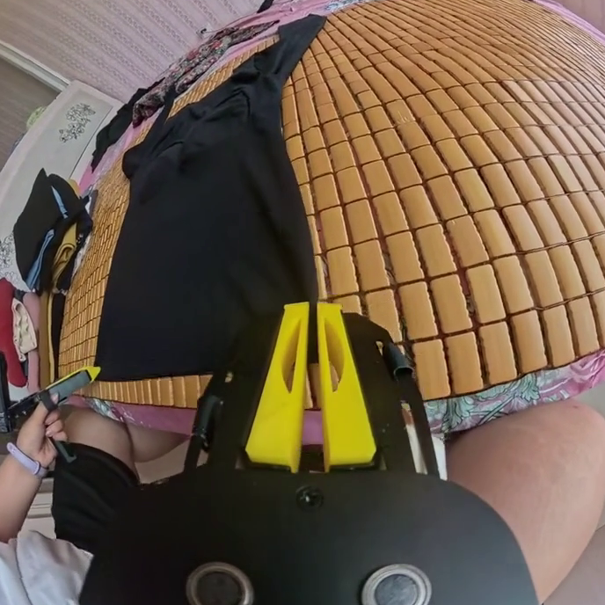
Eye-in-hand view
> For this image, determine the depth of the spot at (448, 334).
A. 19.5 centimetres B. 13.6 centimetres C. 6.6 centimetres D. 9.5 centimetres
B
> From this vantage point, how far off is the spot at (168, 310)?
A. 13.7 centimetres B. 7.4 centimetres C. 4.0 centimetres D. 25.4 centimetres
D
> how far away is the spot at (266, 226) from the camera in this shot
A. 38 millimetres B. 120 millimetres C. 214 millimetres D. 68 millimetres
C
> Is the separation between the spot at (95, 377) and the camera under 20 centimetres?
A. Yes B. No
B
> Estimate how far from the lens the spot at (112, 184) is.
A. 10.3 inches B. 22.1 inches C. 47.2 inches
B
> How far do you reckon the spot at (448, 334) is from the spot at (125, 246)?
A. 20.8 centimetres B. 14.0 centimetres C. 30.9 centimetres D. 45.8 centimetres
D
